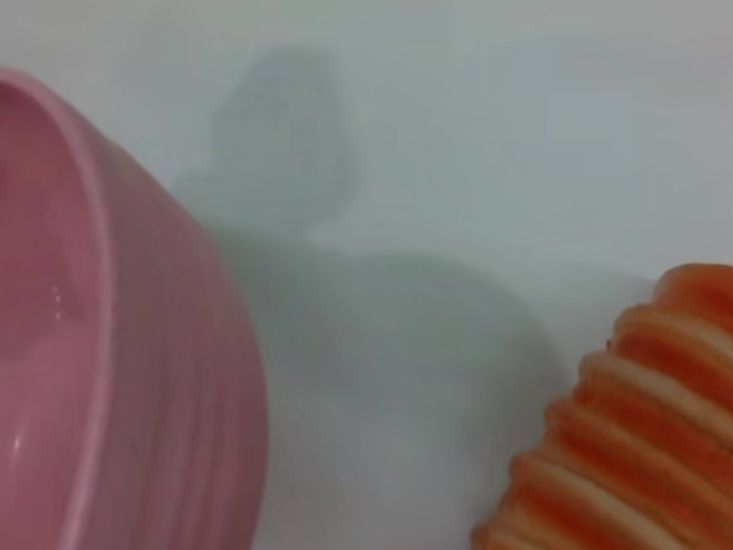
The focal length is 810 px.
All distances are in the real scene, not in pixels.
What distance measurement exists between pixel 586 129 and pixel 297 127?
0.113m

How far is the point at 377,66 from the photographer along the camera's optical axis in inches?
12.68

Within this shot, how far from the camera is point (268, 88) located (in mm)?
338

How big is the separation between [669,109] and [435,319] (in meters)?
0.103

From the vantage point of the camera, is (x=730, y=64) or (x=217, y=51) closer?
(x=730, y=64)

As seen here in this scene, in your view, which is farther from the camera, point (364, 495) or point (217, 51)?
point (217, 51)

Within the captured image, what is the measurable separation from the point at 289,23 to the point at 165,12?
7.5cm

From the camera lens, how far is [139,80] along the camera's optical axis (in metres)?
0.372

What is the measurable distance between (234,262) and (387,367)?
78 millimetres

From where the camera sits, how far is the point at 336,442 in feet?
0.793

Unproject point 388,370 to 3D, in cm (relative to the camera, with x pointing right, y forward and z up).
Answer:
(0.7, 24.8, -2.9)

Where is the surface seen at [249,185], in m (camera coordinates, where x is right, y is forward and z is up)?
(-0.045, 0.312, 0.034)

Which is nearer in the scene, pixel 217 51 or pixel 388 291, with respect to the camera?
pixel 388 291

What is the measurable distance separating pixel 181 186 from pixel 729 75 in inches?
8.00

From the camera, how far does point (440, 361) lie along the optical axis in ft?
0.798

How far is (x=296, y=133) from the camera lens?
0.319 m

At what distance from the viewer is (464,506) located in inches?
8.57

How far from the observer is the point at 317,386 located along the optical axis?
254 mm

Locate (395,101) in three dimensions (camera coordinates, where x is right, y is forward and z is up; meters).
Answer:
(0.011, 0.309, 0.066)

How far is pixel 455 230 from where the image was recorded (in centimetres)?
26.7

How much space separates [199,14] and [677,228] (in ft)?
0.812
